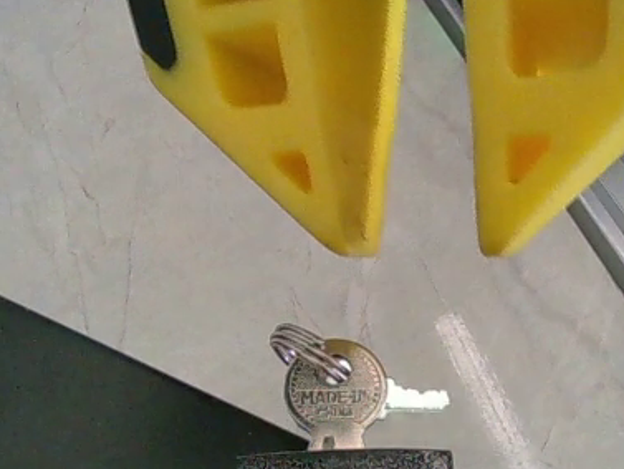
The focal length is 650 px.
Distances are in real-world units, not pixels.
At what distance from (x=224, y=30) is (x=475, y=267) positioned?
0.884 feet

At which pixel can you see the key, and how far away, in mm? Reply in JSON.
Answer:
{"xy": [330, 388], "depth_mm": 101}

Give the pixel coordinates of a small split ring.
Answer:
(293, 343)

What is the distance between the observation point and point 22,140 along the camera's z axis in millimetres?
380

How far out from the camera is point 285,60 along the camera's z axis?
0.281 ft

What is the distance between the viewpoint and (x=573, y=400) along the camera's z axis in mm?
293

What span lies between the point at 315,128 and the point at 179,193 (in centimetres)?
28.3

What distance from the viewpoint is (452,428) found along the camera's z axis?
0.933ft

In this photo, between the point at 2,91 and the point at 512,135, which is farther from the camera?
the point at 2,91

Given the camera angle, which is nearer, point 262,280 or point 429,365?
point 429,365

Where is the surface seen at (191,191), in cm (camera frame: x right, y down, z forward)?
(-6.5, -2.3, 36.1)

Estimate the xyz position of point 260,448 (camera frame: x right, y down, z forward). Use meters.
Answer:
(-0.008, 0.035, 0.104)

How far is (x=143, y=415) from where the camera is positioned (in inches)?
4.23

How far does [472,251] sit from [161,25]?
10.81 inches

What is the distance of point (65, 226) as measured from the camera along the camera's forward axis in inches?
13.59

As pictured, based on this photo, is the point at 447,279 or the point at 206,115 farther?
the point at 447,279

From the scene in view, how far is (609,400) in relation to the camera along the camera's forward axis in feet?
0.963

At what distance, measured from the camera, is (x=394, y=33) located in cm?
11.2

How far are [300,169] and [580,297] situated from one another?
0.905ft
